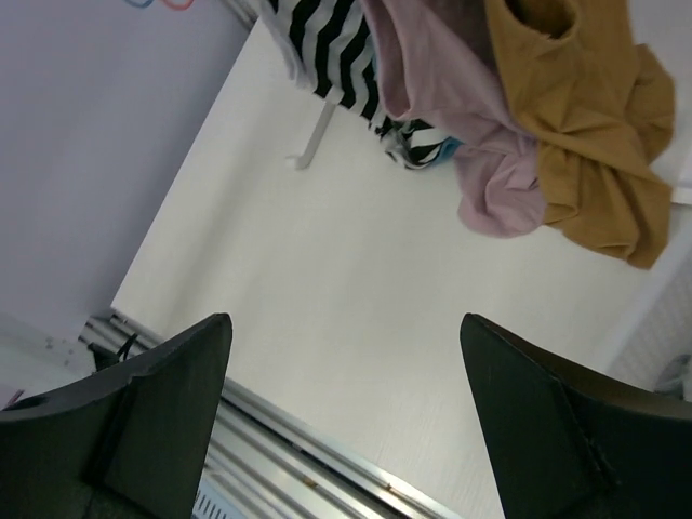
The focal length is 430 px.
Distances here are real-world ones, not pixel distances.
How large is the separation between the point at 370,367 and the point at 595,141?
1.089ft

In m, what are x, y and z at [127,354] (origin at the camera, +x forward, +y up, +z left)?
(0.722, -0.154, 0.383)

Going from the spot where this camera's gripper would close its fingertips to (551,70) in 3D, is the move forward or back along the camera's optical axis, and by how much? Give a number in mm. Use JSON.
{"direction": "forward", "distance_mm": 206}

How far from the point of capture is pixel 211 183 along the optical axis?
792 millimetres

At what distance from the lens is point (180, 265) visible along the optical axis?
75.2 centimetres

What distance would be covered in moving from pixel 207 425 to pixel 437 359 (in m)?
0.364

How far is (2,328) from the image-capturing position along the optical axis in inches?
17.04

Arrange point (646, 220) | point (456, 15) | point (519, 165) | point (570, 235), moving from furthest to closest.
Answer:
point (519, 165), point (570, 235), point (646, 220), point (456, 15)

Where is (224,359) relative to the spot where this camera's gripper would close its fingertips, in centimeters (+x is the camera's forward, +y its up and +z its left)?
(-0.9, -1.2, 4.0)

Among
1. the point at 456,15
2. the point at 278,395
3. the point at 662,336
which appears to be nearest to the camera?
the point at 662,336

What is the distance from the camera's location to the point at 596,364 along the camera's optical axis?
28.5 centimetres

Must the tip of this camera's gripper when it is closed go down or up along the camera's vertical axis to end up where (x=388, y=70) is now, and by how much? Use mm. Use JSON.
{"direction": "up", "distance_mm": 185}

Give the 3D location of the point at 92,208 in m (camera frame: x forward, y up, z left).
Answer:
(0.797, 0.107, 0.490)

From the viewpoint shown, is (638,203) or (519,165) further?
(519,165)

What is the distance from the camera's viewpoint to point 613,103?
0.413 metres

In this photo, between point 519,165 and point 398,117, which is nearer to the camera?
point 398,117

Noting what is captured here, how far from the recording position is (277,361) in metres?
0.564

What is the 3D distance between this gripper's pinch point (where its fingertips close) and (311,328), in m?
0.414

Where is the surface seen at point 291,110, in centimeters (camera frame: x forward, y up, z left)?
(74.4, 27.0, 10.4)

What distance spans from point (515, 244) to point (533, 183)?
71 mm

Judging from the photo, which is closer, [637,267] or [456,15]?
[456,15]

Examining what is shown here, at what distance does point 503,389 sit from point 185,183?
0.838 m

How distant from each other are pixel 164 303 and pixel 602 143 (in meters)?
0.682

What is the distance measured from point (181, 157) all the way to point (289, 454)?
2.227ft

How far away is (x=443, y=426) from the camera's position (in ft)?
1.406

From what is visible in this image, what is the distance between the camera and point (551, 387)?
0.084 m

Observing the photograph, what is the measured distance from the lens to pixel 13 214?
702 mm
